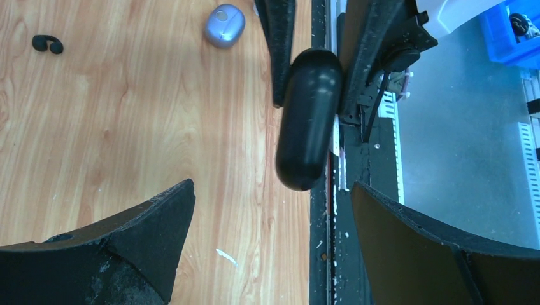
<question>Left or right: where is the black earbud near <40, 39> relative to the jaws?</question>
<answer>Confirmed: left.</answer>
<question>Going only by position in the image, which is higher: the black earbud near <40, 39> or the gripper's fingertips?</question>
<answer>The black earbud near <40, 39> is higher in the image.</answer>
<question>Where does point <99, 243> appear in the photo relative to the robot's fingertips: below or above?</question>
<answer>In the photo, point <99, 243> is below the robot's fingertips.</answer>
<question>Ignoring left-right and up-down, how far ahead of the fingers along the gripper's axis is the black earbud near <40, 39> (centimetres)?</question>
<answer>About 20.4 cm along the axis.</answer>
